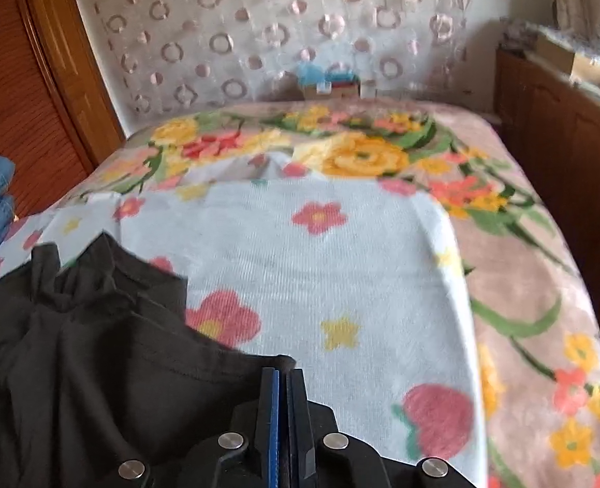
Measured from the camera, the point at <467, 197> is 612 mm away.
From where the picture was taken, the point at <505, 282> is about 415 mm away.
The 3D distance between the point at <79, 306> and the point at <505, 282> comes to 507 mm.
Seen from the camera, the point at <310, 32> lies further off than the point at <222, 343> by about 1459 mm.
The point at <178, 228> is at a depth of 261 mm.
